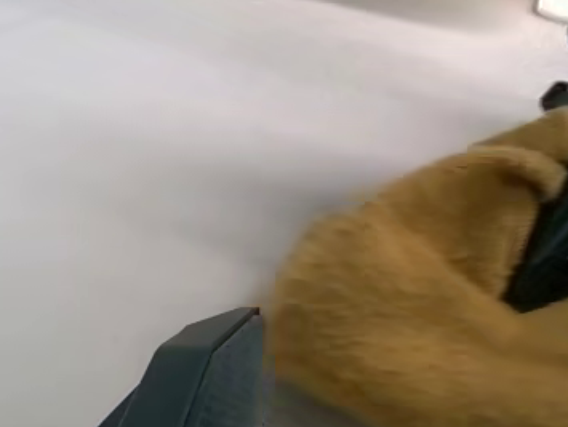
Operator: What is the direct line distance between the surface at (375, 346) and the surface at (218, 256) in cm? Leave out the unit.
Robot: 6.5
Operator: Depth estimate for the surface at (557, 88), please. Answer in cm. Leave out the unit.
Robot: 21.9
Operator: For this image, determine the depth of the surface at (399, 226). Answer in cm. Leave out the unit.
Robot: 14.6
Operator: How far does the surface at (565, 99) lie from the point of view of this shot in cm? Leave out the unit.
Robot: 19.5
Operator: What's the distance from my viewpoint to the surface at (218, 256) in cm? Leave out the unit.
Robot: 18.2
